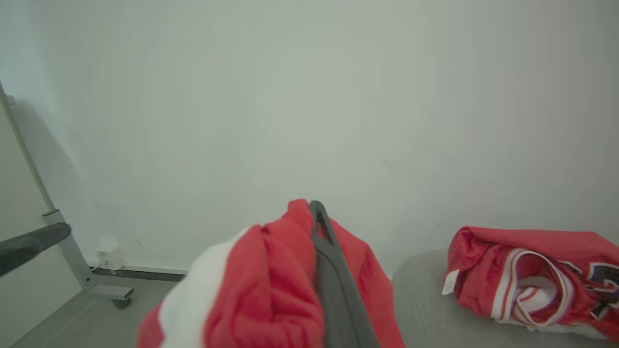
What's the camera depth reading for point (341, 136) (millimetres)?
About 581 mm.

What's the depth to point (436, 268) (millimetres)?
About 370 mm.

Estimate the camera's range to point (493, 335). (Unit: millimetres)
About 250 mm.

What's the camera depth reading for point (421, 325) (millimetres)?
About 303 mm.

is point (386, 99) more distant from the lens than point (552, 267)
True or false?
True.

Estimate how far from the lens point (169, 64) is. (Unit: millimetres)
About 592 mm.

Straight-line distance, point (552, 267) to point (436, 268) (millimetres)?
About 165 mm.

